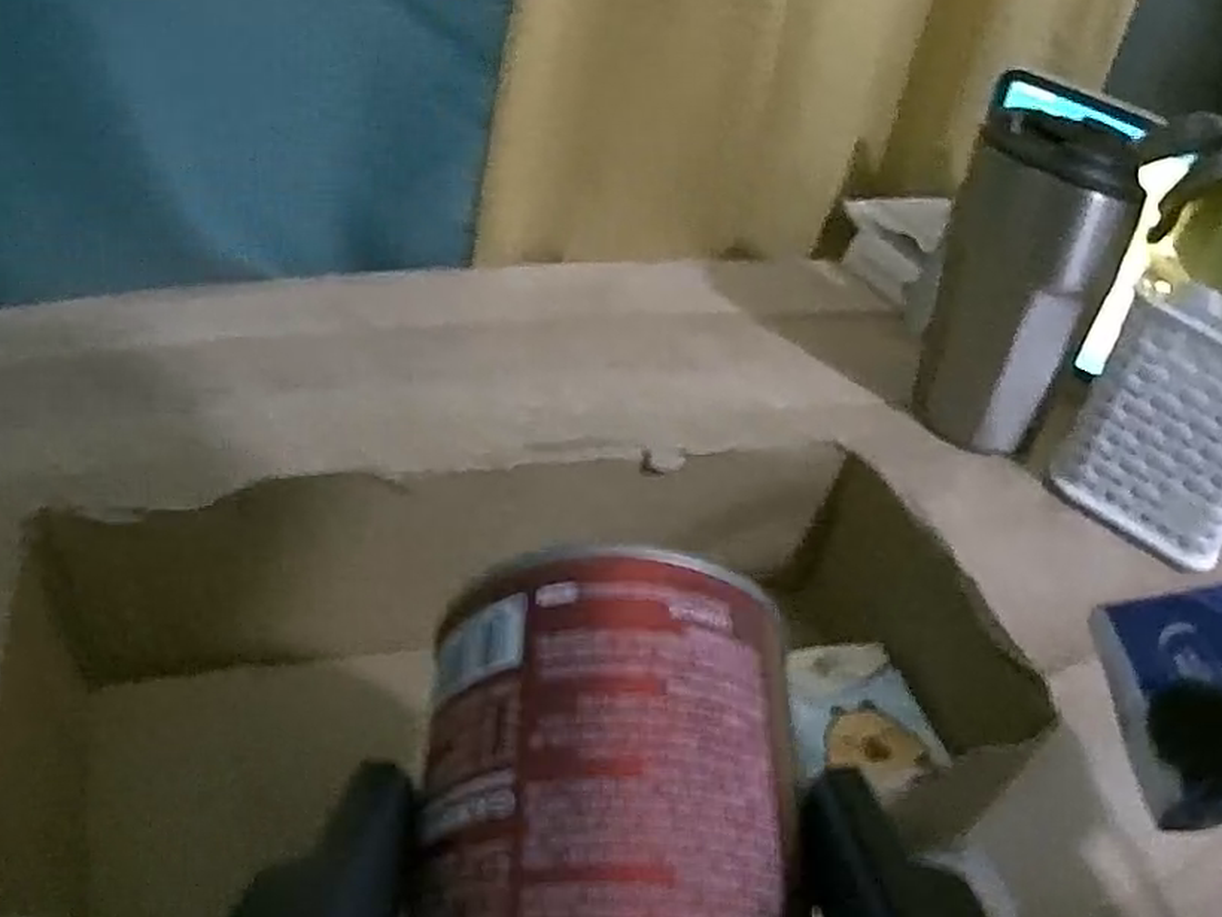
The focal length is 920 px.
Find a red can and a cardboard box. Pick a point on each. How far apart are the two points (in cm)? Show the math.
Red can: pixel (605, 904), depth ≈ 9.0 cm
Cardboard box: pixel (200, 676), depth ≈ 26.3 cm
Difference in the image plane ≈ 12.5 cm
Depth difference = 26.3 - 9.0 = 17.3 cm
Total distance = sqrt(difference in the image plane^2 + depth difference^2) = sqrt(12.5^2 + 17.3^2) = 21.3 cm
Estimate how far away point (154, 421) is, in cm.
36.3
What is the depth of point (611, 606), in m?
0.116
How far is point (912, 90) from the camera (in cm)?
56.4
